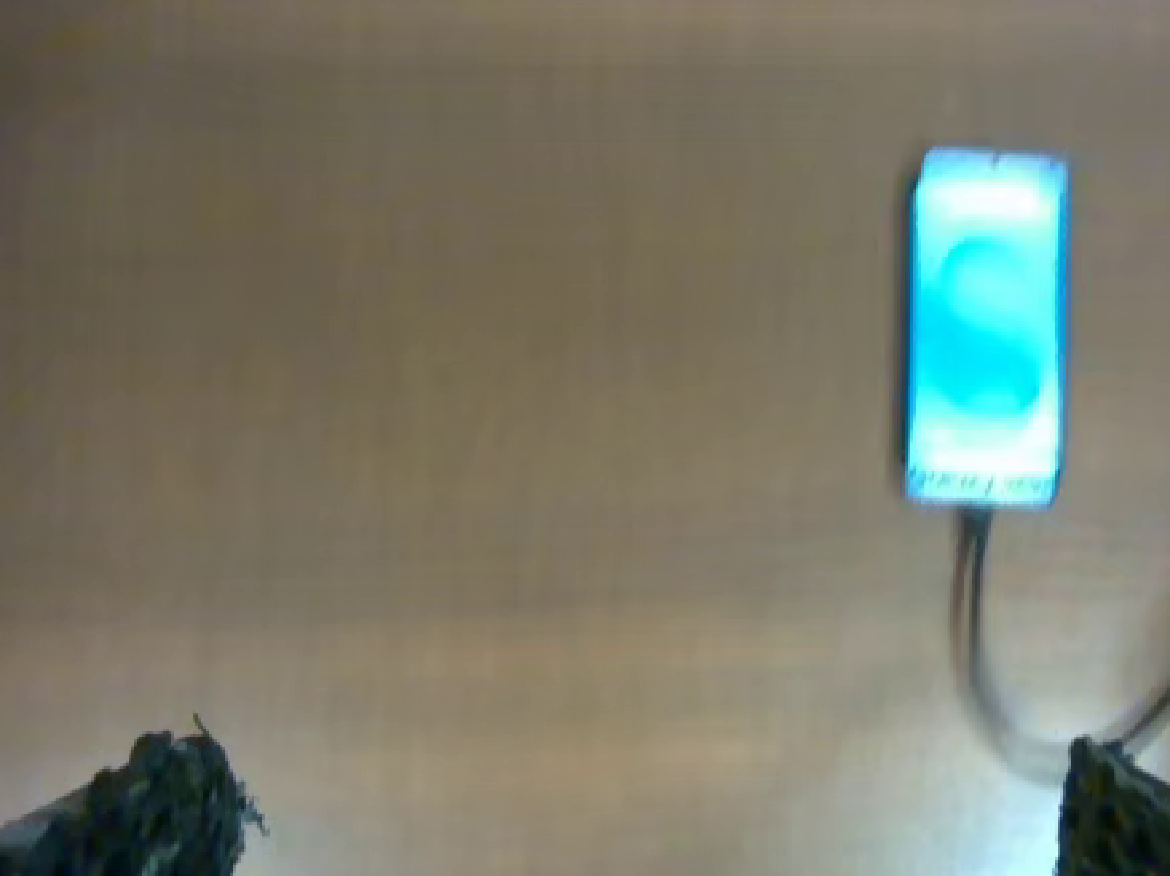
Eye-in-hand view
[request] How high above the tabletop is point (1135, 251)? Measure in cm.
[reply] Measured up from the tabletop, point (1135, 251) is at 0.0 cm.
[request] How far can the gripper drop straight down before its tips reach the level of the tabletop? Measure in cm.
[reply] To bring its tips level with the tabletop, the hand must descend 30.7 cm.
